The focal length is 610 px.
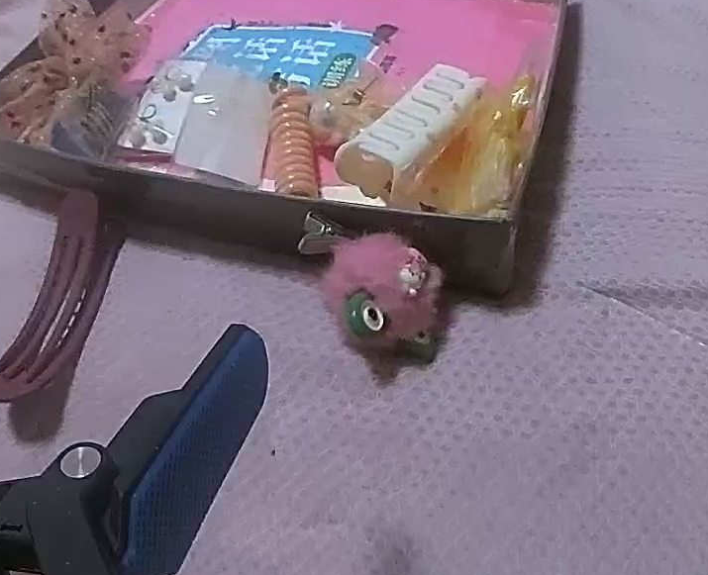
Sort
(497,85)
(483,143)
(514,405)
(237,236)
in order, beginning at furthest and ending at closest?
(497,85)
(237,236)
(483,143)
(514,405)

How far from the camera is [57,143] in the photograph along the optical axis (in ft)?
0.89

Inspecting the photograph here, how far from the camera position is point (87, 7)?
30.8cm

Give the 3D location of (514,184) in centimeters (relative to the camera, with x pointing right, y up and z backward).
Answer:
(5.4, 3.5, -19.8)

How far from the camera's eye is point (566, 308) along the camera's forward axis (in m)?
0.20

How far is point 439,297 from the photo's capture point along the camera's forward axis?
0.22 meters

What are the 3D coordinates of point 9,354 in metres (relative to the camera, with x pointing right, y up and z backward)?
(-0.142, -0.033, -0.218)

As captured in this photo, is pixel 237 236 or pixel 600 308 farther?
pixel 237 236

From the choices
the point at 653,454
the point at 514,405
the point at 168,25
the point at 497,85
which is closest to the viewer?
the point at 653,454

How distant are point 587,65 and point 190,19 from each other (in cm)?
26.1

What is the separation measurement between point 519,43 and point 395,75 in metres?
0.08

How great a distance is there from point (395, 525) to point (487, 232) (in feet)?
0.32

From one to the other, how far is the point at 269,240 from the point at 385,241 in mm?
58

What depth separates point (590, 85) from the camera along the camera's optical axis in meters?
0.27

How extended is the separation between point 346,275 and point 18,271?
6.67 inches

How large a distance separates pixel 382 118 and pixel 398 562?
0.16m

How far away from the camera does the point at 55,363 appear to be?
8.67 inches

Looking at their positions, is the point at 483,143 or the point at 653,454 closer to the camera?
the point at 653,454

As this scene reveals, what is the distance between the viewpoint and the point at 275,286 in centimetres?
23.1

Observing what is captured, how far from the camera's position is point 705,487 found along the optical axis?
6.16 inches

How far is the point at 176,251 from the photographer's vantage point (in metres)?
0.25

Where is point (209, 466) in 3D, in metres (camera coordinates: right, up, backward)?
(-0.025, -0.031, -0.098)
